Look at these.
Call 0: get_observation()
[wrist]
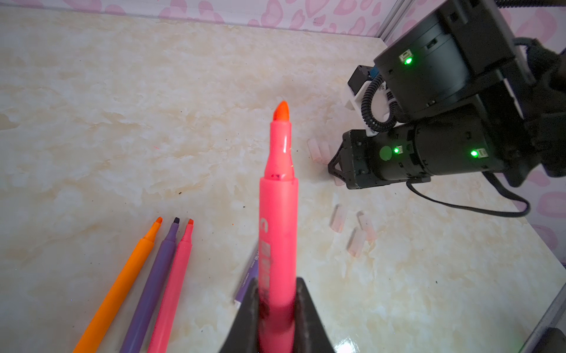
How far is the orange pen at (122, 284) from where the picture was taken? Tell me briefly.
Estimated at 190 millimeters.
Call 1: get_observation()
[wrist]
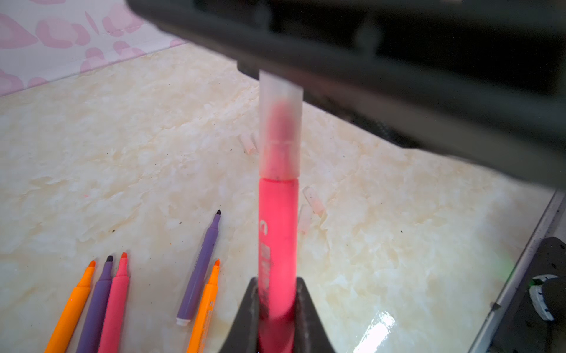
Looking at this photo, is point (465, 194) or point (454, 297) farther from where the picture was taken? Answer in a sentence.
I think point (465, 194).
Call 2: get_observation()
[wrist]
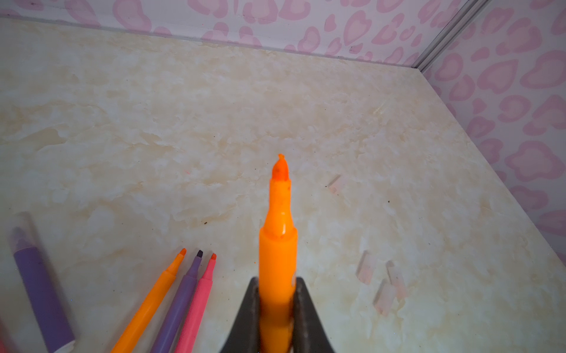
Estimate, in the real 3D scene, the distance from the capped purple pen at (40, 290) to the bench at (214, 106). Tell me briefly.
Best guess: 282 millimeters.
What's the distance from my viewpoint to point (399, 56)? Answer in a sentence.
The camera is 608 millimeters from point (399, 56).
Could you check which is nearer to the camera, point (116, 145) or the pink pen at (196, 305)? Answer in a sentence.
The closer one is the pink pen at (196, 305).
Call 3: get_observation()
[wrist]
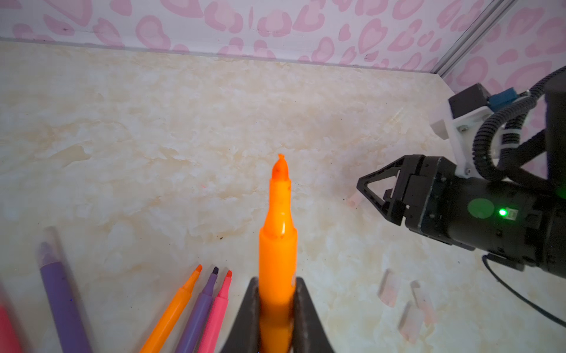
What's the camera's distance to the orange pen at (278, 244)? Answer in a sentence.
It's 68 millimeters away.
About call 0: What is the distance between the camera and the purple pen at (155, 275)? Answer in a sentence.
The depth is 199 millimeters.
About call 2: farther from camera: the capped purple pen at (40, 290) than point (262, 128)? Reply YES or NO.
NO
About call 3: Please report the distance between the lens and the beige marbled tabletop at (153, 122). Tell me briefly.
306 millimeters, roughly.
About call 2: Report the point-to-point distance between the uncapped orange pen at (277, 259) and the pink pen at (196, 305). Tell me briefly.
179 millimeters
